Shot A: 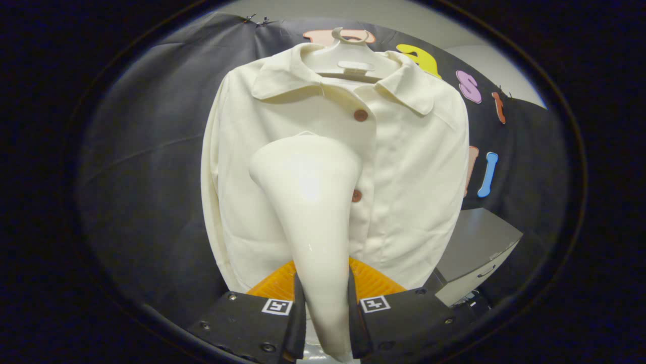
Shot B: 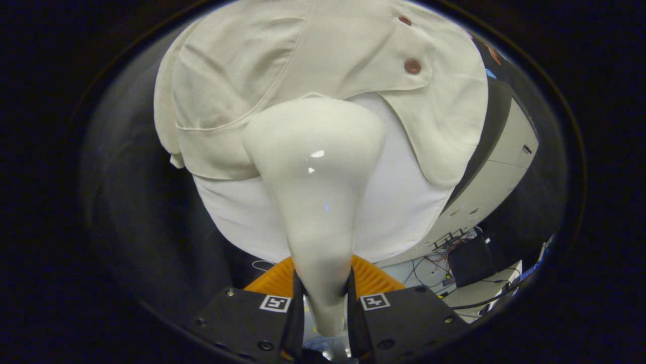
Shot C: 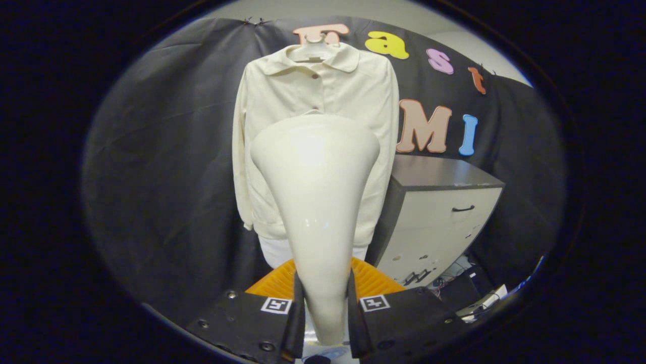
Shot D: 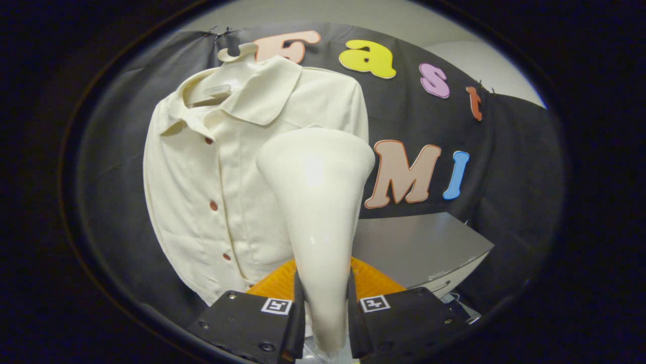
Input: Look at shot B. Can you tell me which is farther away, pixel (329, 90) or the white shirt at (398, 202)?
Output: The white shirt at (398, 202), I'd say.
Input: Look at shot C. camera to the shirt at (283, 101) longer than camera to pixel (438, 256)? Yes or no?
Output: no
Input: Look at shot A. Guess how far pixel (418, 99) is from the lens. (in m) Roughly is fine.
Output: Close to 0.14 m.
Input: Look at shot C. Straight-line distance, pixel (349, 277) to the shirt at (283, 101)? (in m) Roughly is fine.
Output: Somewhere around 0.38 m.
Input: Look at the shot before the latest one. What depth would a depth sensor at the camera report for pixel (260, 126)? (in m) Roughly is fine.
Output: Roughly 0.34 m from the viewpoint.
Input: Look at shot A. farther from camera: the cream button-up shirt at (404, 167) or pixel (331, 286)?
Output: The more distant is the cream button-up shirt at (404, 167).
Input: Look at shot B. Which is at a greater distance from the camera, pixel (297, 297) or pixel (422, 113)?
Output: Pixel (422, 113) is deeper.
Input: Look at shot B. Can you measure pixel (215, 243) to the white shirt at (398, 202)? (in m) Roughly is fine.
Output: They're about 0.46 m apart.
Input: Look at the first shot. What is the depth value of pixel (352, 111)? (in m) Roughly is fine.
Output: 0.15 m from the camera.
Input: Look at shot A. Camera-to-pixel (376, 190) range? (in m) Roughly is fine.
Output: I'd estimate 0.17 m.
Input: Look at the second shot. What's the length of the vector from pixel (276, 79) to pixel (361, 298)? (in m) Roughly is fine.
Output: Estimated: 0.17 m.
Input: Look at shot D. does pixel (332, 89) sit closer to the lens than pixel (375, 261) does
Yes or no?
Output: yes
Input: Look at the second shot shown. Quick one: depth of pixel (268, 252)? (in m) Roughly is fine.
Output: It's about 0.22 m away.
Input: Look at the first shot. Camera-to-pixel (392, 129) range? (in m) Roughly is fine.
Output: I'd say 0.16 m.
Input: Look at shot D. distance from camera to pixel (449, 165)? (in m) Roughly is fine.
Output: It's about 0.63 m away.
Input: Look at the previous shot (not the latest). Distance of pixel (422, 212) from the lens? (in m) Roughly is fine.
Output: Looks like 0.39 m.
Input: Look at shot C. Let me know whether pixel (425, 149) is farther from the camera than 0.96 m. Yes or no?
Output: no
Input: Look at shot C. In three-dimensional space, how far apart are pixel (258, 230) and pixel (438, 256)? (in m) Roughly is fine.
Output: Best guess: 0.71 m.
